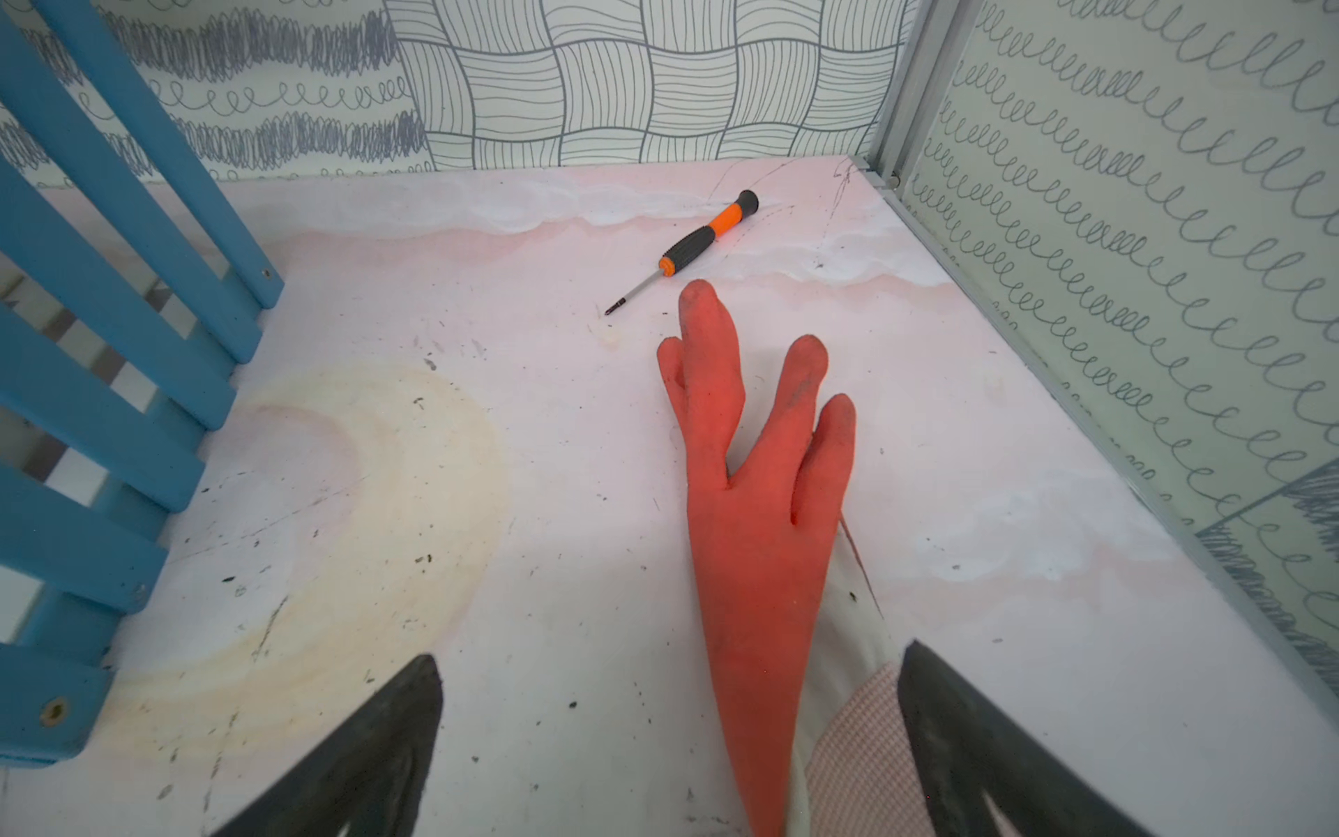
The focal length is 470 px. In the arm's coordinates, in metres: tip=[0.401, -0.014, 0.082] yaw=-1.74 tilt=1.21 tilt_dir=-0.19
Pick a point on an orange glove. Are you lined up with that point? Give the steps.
Orange glove: at (764, 515)
Going straight down, the gripper lands at: (654, 745)
Offset right in the picture ≈ 0.037 m
Offset up in the picture ≈ 0.058 m
Picture right, in the arm's axes = (cos(yaw), sin(yaw)) = (cos(-1.74), sin(-1.74)) = (-0.168, -0.986)
Picture up, in the arm's axes = (-sin(yaw), cos(yaw)) = (0.986, -0.168)
Move = offset right × picture right + offset up × picture up = 0.037 × (-0.168, -0.986) + 0.058 × (0.986, -0.168) = (0.051, -0.046) m
New position = tip + move = (0.401, -0.014) + (0.051, -0.046) = (0.452, -0.060) m
Length of the move = √(0.051² + (-0.046)²) = 0.069 m
Lined up (within 0.02 m)? 0.069 ≥ 0.02, so no
